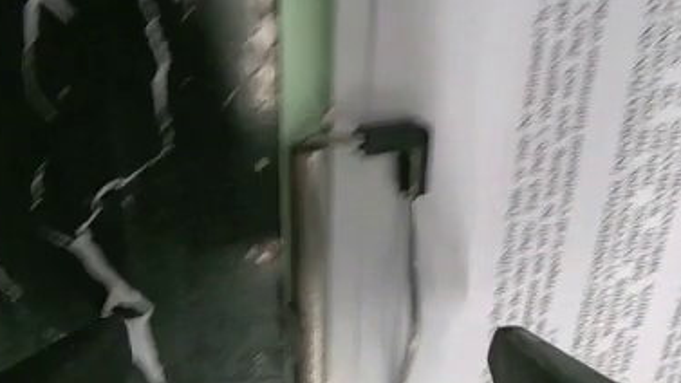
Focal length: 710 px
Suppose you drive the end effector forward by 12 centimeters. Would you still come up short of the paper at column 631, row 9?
no
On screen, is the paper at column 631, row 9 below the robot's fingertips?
No.
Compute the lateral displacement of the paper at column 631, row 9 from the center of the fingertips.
That's 6.6 centimeters right.
